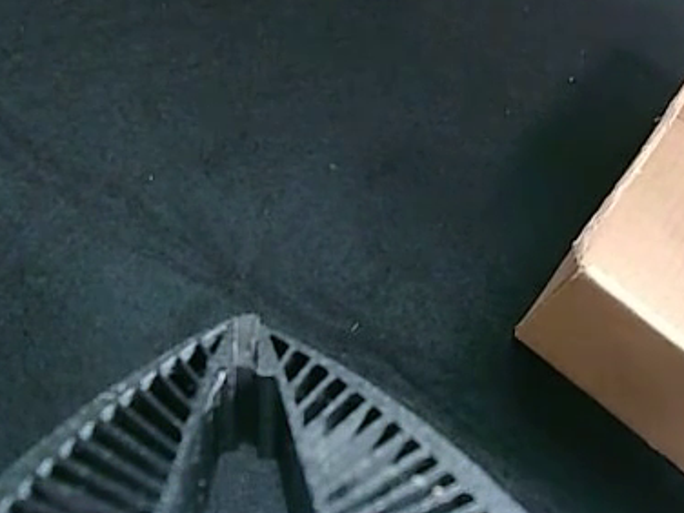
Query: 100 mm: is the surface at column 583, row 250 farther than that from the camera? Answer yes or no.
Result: yes
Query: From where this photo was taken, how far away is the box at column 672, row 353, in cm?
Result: Depth: 20.9 cm.
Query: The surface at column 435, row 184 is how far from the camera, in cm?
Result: Around 26.4 cm.
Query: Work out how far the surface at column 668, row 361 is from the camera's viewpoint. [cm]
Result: It's roughly 21.1 cm from the lens.
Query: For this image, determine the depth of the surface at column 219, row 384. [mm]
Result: Estimated at 109 mm.
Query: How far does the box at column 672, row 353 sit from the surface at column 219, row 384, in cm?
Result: I get 14.1 cm.
